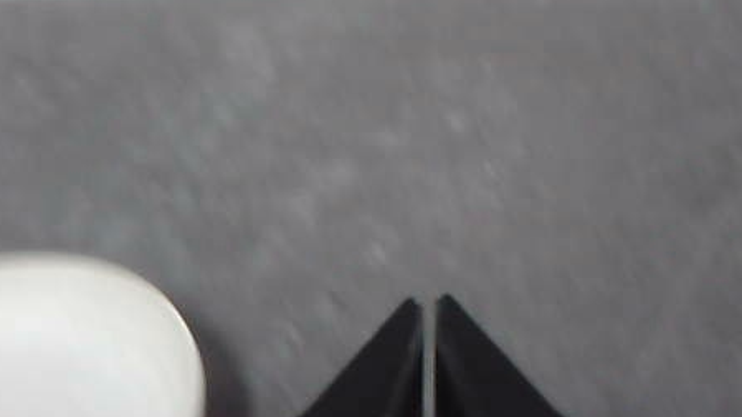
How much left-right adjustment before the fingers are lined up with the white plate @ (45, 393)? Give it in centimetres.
left 15.2

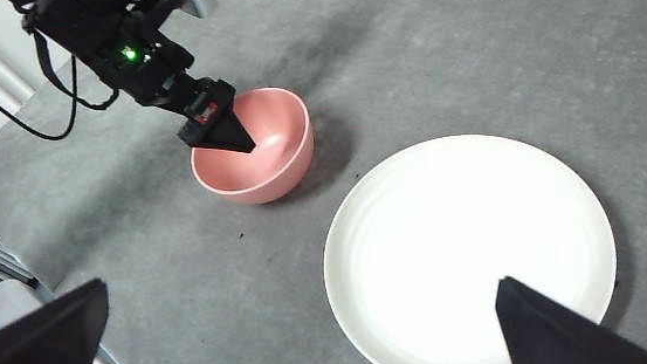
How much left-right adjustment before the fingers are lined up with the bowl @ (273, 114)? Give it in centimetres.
left 2.9

